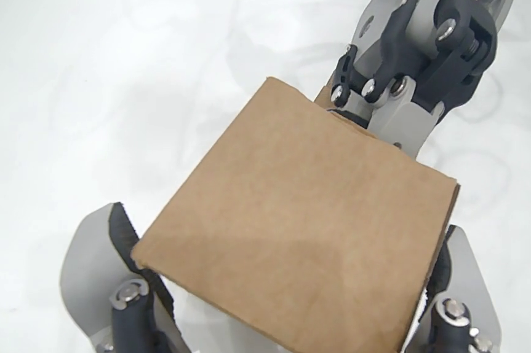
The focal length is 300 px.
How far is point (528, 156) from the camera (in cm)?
22.4
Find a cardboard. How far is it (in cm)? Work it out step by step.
Location: (304, 226)
Opposite edges: (197, 166), (421, 292)
Apparent span = sqrt((421 - 197)^2 + (292 - 166)^2) = 257 px
True span: about 7.9 cm
Distance from the camera = focal length * true span / apparent span = 300 * 7.9 / 257 = 9.2 cm
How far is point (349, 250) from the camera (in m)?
0.085
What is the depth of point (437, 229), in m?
0.094
